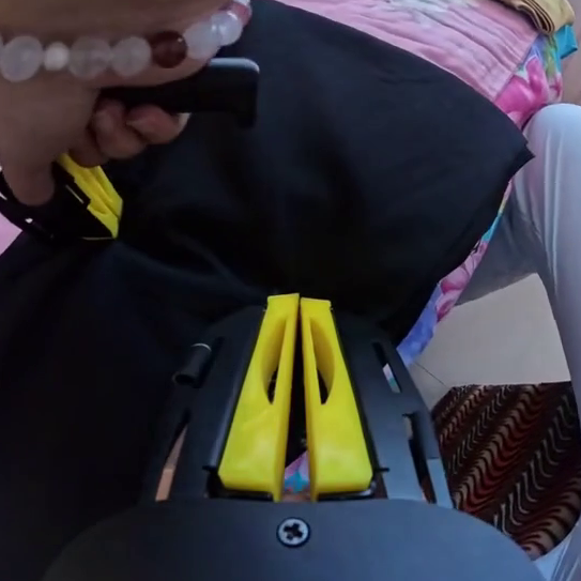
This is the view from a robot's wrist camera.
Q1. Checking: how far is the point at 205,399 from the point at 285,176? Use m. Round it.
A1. The estimated distance from the point at 285,176 to the point at 205,399 is 0.17 m.

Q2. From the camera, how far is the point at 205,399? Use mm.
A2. The distance between the lens and the point at 205,399 is 77 mm.

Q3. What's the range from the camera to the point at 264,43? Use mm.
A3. The point at 264,43 has a depth from the camera of 232 mm.

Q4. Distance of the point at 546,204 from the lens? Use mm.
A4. Along the camera's viewing axis, the point at 546,204 is 254 mm out.

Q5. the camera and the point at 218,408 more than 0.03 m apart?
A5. yes

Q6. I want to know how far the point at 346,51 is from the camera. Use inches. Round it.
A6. From where the picture was taken, the point at 346,51 is about 9 in away.

